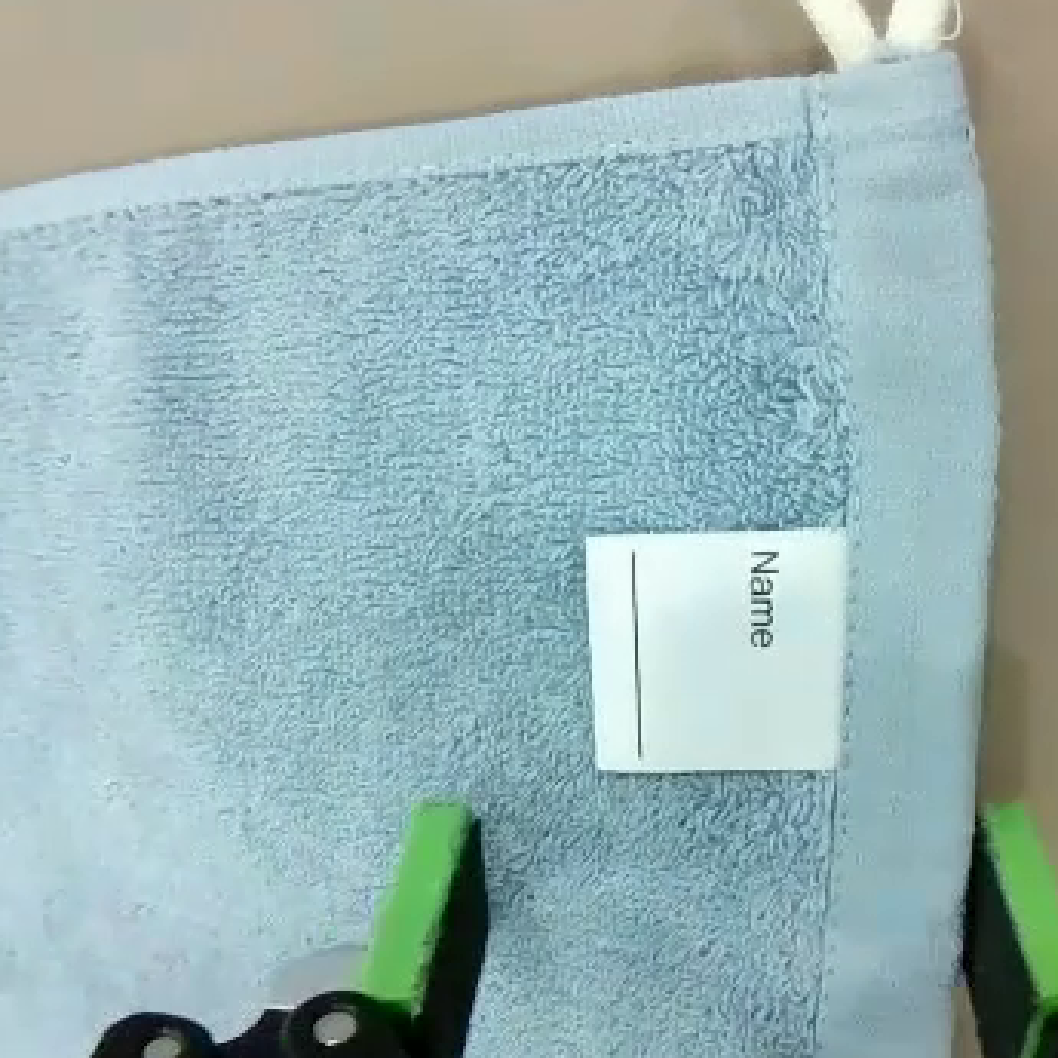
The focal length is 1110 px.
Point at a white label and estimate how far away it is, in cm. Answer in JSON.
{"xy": [716, 648], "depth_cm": 14.1}
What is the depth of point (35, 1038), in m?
0.186
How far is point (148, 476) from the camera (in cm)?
15.6
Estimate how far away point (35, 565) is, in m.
0.163
